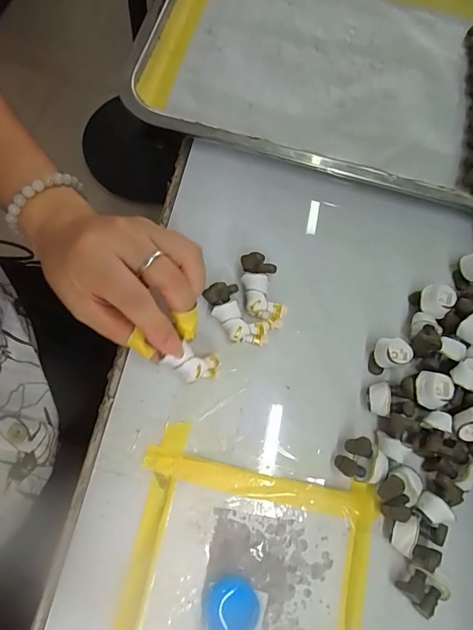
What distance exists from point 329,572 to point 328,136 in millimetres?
316

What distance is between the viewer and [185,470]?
0.257 metres

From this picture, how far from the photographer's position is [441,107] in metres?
0.365

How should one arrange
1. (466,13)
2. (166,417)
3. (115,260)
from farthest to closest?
1. (466,13)
2. (166,417)
3. (115,260)

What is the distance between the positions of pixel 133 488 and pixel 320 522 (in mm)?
113

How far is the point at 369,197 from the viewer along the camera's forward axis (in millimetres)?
329

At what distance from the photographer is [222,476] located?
25.7cm

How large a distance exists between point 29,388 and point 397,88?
38.2cm

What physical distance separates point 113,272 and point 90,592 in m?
0.177

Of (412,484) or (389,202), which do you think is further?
(389,202)

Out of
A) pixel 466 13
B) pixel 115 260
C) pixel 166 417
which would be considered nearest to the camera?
pixel 115 260

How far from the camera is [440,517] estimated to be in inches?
9.63

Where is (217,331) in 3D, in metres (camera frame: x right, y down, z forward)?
(-0.013, 0.011, 0.288)

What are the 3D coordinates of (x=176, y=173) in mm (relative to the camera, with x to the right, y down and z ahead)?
(-48, -113, 342)

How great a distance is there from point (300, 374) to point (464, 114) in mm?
272

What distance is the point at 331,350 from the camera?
0.293 metres

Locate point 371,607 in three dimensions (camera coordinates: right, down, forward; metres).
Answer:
(0.078, 0.169, 0.246)

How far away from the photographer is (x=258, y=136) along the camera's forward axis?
1.055 ft

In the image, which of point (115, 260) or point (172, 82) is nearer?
point (115, 260)

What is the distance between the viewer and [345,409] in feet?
0.920

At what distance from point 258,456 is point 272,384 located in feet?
0.151

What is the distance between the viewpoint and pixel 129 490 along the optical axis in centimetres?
25.2
